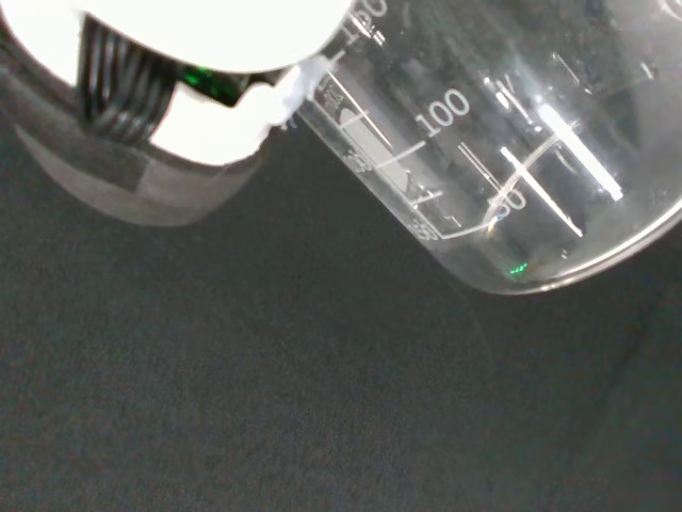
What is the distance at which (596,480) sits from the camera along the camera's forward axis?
12.87 inches

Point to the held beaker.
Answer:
(501,139)

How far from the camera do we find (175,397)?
0.26 meters

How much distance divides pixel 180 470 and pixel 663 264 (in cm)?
24.2

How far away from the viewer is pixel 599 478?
0.33 metres

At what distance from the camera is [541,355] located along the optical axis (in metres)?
0.31

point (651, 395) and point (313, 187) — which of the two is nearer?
point (313, 187)

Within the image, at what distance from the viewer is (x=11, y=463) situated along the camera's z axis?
0.25m

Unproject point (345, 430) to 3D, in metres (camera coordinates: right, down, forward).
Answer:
(0.001, 0.076, 0.286)

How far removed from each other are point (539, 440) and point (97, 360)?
20.4 cm

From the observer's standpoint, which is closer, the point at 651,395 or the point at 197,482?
the point at 197,482

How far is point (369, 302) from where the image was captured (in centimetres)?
28.1

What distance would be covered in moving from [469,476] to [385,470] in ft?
0.14

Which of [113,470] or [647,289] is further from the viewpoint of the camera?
[647,289]

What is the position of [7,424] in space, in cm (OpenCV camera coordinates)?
(-12.6, 6.3, 24.7)

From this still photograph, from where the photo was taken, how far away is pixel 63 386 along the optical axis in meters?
0.25

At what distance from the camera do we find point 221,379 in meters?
0.27

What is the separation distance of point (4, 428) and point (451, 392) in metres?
0.18
